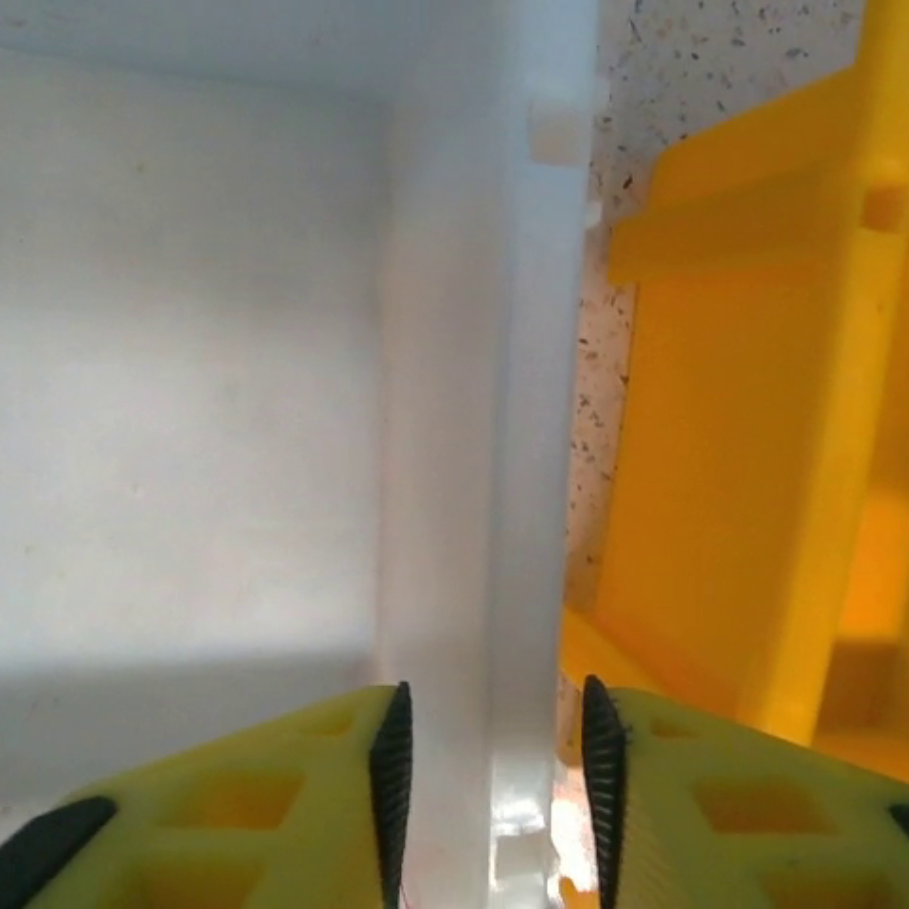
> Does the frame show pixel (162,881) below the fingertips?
Yes
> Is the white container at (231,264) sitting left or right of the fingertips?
left
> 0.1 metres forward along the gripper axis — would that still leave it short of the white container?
No
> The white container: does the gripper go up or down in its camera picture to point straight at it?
up
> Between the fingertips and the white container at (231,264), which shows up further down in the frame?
The fingertips
